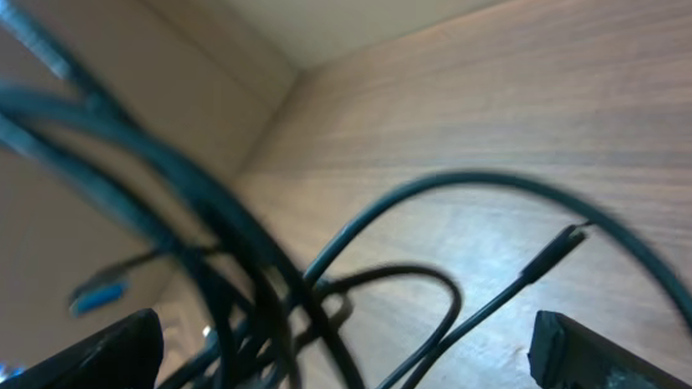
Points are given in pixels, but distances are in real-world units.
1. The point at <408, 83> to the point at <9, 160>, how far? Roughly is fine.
Approx. 68 cm.
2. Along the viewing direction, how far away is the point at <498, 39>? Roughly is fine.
Approx. 45 cm.
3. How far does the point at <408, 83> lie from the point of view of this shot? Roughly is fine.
Approx. 54 cm.
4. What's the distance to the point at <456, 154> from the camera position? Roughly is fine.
Approx. 40 cm.
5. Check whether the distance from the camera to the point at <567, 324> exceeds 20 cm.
Nope.
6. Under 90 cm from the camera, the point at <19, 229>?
Yep.
